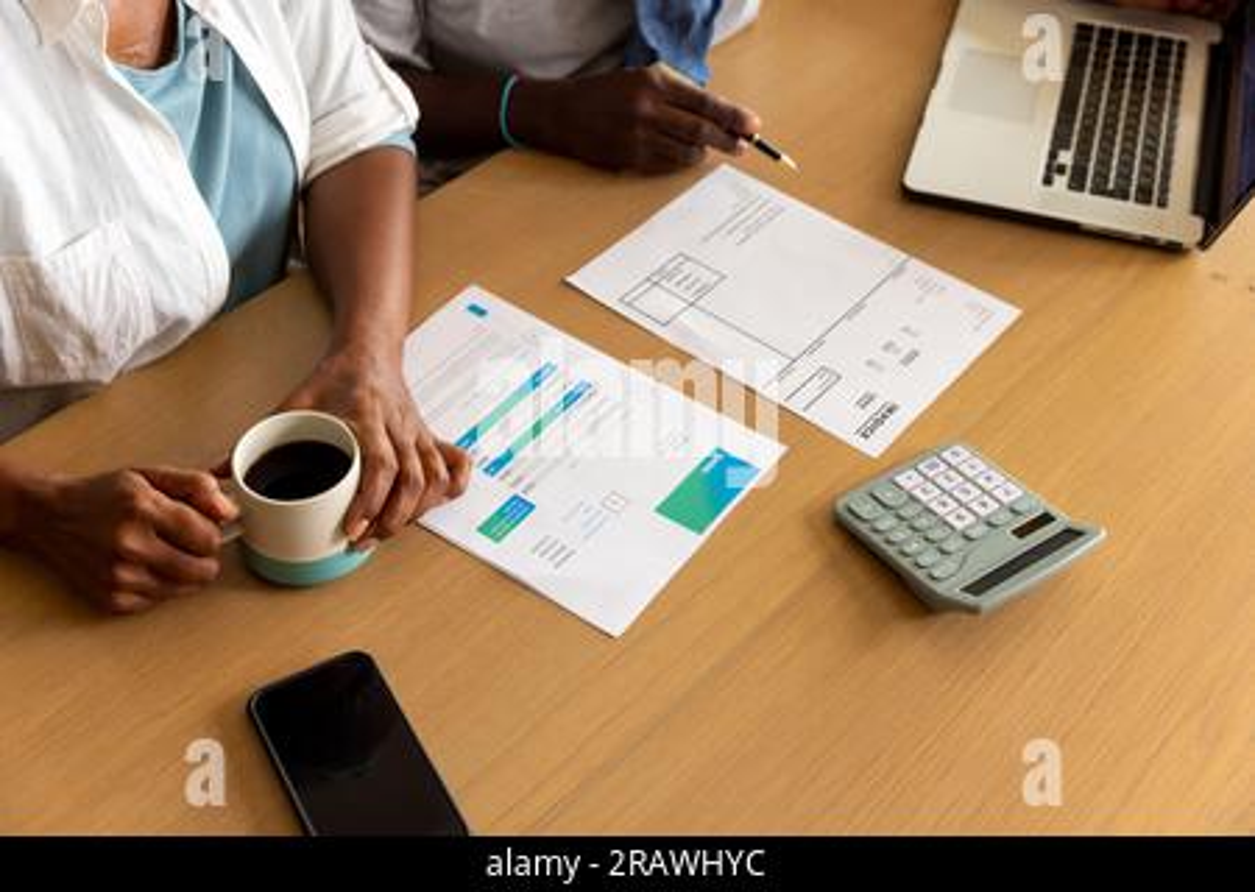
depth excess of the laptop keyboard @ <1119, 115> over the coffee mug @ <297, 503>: 44 cm
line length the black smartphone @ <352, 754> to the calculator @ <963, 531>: 44 cm
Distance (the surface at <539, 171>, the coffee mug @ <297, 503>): 47 cm
